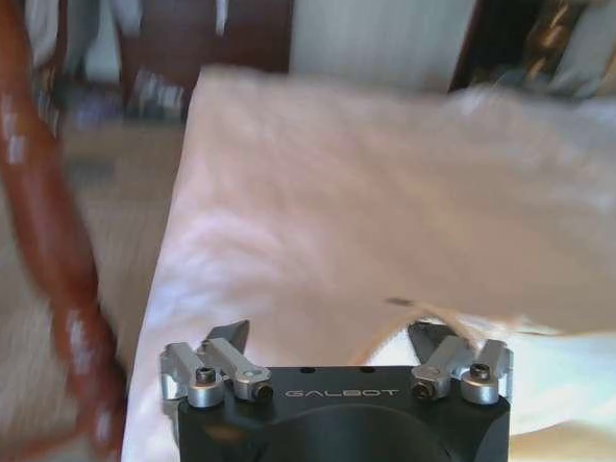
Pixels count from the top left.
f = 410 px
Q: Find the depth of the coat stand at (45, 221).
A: 53.9cm
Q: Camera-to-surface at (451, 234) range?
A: 82.5cm
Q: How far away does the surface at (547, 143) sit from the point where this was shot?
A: 130.9cm
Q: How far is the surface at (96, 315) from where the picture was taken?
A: 65.8cm
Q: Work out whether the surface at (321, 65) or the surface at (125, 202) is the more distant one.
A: the surface at (321, 65)
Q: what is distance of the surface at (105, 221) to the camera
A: 176.8cm
